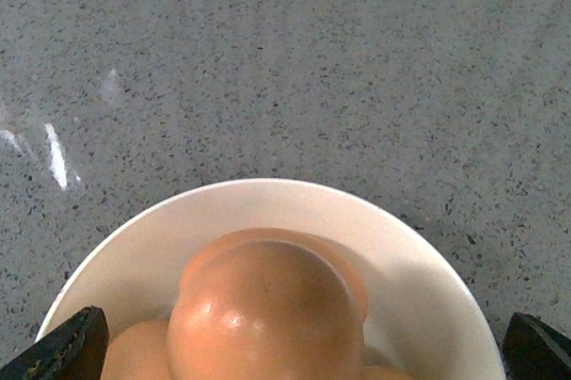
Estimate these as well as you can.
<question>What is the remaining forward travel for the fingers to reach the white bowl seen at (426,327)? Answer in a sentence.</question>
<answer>The forward distance from the fingertips along the gripper's pointing direction to the white bowl seen at (426,327) is 2.8 cm.</answer>
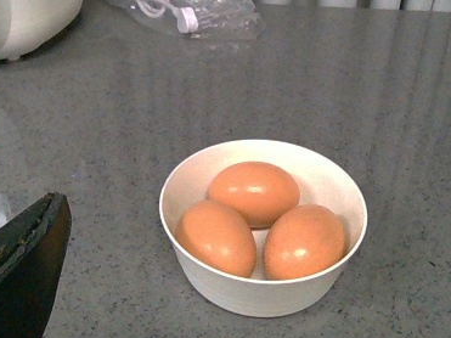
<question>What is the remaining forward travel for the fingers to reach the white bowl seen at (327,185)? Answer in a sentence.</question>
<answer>The forward distance from the fingertips along the gripper's pointing direction to the white bowl seen at (327,185) is 16.5 cm.</answer>
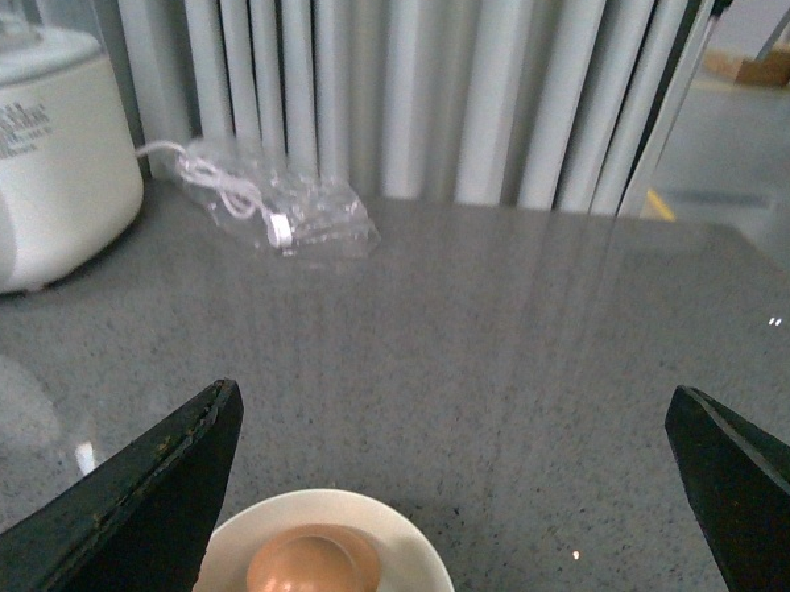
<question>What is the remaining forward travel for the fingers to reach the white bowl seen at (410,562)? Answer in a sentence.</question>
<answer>The forward distance from the fingertips along the gripper's pointing direction to the white bowl seen at (410,562) is 4.9 cm.</answer>
